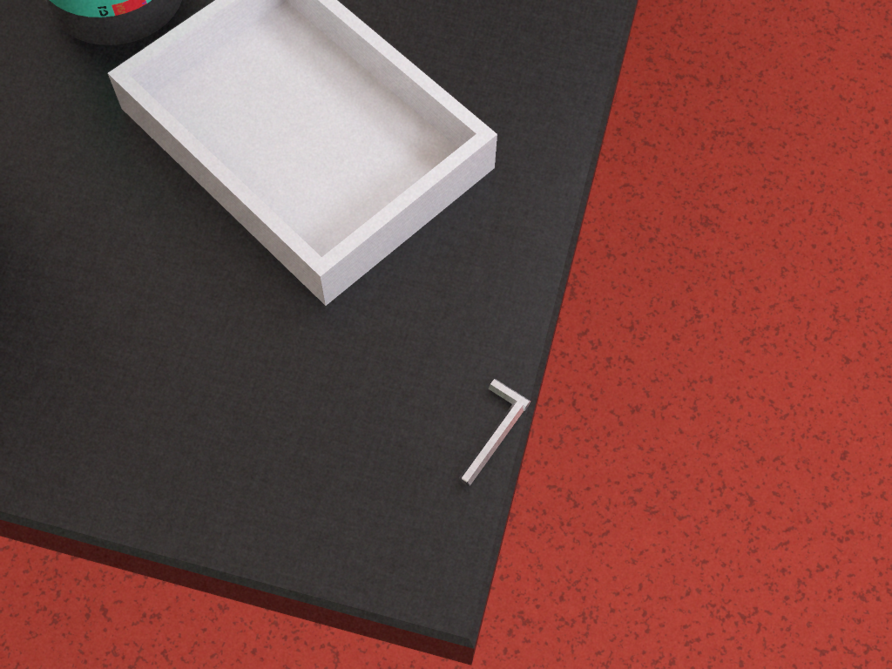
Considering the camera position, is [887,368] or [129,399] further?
[887,368]

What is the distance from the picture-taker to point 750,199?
4.000ft

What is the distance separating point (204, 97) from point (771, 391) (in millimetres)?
829

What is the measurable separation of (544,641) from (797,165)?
1.914 ft

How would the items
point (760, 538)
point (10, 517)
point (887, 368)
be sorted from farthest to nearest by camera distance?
point (887, 368) → point (760, 538) → point (10, 517)

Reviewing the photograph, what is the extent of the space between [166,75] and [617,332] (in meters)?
0.792

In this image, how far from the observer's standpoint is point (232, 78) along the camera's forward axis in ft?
1.357

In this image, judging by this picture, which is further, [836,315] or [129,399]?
[836,315]

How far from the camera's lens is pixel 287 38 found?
0.422 meters

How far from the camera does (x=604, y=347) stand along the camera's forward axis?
3.743 feet

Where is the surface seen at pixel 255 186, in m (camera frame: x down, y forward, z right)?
(-0.050, 0.393, -0.065)

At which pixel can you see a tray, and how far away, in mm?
(306, 131), 404 mm

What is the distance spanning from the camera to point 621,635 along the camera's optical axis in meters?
1.016

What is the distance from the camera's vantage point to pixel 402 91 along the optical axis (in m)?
0.405

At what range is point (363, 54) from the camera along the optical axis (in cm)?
40.9

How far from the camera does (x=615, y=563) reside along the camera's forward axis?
1.045m

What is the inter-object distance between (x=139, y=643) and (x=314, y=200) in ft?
2.395

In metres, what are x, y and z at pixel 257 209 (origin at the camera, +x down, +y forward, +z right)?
(-0.040, 0.370, -0.061)
